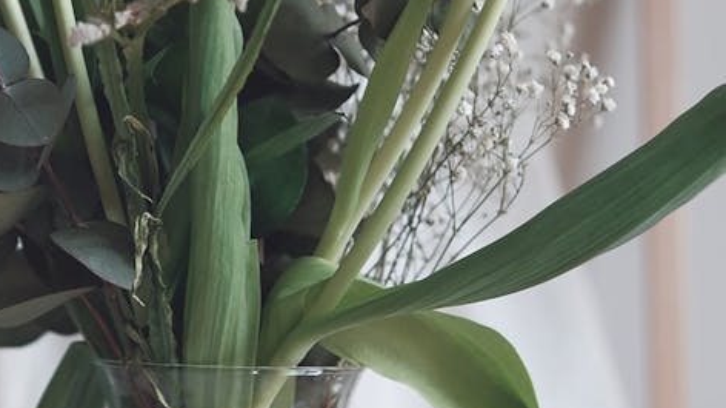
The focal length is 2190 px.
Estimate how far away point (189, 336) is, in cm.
76.6
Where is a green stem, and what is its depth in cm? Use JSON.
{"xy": [400, 179], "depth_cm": 75.6}
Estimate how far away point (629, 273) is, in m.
1.832
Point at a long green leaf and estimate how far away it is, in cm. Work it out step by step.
Position in the image: (571, 224)
Opposite edges: (308, 337), (723, 140)
Apparent span = sqrt((723 - 308)**2 + (337 - 140)**2) = 459 px
Physical span ~ 15.3 cm
Depth = focal length * physical span / apparent span = 2190 * 15.3 / 459 = 73.0 cm
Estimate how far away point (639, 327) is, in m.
1.830
